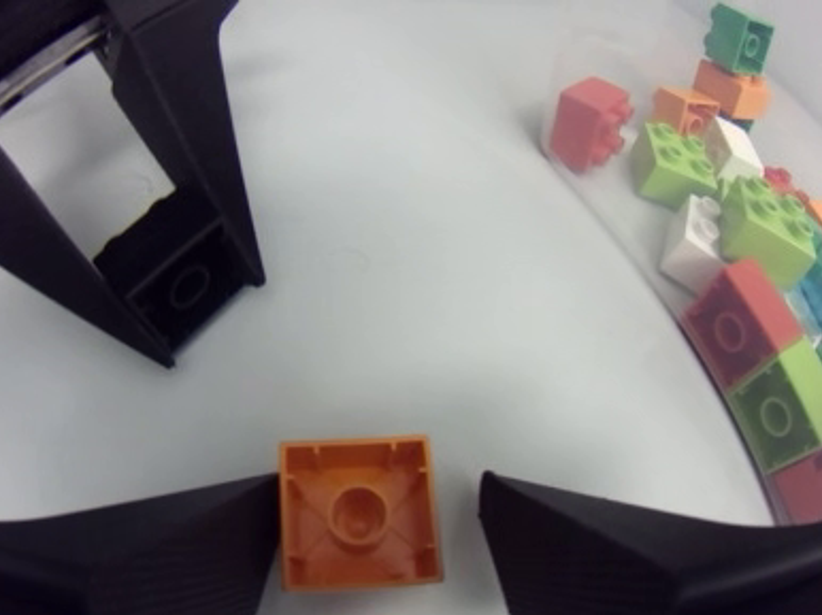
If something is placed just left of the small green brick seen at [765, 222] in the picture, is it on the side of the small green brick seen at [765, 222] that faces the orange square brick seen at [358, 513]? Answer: yes
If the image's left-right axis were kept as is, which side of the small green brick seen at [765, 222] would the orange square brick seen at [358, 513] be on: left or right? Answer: left
